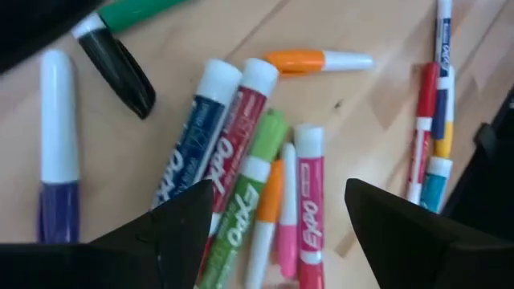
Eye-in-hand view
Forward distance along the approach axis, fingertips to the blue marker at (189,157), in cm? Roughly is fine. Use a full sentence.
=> The blue marker at (189,157) lies ahead of the gripper tips, along the gripper axis, by 2 cm.
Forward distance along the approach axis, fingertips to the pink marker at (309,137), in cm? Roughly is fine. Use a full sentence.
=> The pink marker at (309,137) lies ahead of the gripper tips, along the gripper axis, by 6 cm.
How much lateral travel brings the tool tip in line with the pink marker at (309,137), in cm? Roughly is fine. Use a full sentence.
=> Taken left-right from the claw, the pink marker at (309,137) is located 2 cm right.
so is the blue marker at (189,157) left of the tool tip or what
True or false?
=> True.
